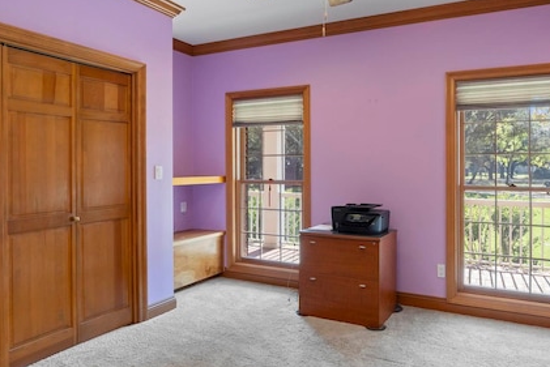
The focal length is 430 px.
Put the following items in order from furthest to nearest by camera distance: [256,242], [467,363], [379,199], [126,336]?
[256,242]
[379,199]
[126,336]
[467,363]

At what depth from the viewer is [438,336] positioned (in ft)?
10.0

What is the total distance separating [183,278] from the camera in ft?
14.5

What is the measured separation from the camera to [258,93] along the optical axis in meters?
4.64

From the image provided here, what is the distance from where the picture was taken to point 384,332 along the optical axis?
3.18 meters

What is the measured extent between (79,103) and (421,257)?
2.97 metres

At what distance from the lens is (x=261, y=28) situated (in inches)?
172

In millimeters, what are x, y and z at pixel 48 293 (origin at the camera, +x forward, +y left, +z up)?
(2987, 1479, -730)

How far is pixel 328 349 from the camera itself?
9.57 ft

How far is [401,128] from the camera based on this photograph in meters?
3.80

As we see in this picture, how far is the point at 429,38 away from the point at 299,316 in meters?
2.65

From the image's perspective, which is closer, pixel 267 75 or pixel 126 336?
pixel 126 336

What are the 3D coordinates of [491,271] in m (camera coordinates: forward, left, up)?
(3.68, -1.96, -0.79)

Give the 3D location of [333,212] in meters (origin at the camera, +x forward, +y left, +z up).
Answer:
(3.63, -0.51, -0.25)

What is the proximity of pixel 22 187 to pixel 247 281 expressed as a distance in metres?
2.50

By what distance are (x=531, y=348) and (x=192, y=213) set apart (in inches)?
147

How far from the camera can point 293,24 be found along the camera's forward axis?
423cm

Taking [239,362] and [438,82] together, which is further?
[438,82]

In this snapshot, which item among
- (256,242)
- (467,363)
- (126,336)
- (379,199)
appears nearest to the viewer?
(467,363)

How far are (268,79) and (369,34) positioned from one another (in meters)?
1.14

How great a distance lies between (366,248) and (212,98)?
2614 mm

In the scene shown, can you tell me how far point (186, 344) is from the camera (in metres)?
3.10

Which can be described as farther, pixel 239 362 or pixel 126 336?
pixel 126 336
